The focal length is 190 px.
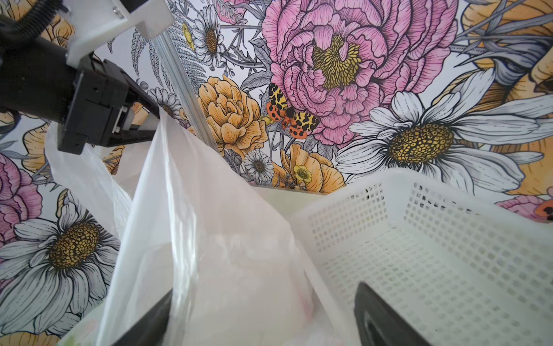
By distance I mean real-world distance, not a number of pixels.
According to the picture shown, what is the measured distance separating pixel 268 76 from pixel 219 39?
162 millimetres

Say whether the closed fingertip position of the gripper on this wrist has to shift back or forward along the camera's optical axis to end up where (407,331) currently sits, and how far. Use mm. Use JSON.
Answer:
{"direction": "back", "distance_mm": 30}

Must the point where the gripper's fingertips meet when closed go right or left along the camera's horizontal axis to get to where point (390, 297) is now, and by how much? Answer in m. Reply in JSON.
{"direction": "right", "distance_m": 0.188}

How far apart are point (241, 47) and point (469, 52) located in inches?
17.14

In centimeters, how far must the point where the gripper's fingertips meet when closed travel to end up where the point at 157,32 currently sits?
21.7

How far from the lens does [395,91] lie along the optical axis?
1.192ft

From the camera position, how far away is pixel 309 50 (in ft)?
1.327

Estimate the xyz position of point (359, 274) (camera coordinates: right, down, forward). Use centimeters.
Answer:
(15.6, 15.0, 34.2)

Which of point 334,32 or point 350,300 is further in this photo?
point 334,32

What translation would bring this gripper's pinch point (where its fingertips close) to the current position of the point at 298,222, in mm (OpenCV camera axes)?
(51, 16, 260)

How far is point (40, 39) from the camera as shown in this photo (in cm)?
14.2

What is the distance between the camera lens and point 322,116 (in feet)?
1.526

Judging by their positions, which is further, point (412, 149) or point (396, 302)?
point (412, 149)

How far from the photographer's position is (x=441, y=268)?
314 mm

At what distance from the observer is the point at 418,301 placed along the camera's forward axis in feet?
0.945

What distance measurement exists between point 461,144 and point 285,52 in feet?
1.264

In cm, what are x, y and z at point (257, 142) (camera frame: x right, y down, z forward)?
(-4.3, -12.4, 62.7)

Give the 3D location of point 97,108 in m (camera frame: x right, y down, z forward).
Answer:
(-0.135, -0.055, 0.151)

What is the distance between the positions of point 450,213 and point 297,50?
40.2cm

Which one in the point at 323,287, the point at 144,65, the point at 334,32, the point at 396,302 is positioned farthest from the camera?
the point at 144,65

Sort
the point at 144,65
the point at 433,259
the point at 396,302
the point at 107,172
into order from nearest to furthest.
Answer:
the point at 107,172 < the point at 396,302 < the point at 433,259 < the point at 144,65

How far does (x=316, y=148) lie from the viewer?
52.0 centimetres

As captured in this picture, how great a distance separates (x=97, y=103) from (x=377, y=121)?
44.5 centimetres

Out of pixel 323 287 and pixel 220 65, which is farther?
pixel 220 65

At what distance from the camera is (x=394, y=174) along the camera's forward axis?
374mm

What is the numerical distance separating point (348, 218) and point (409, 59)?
0.919 ft

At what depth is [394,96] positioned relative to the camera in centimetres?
36.9
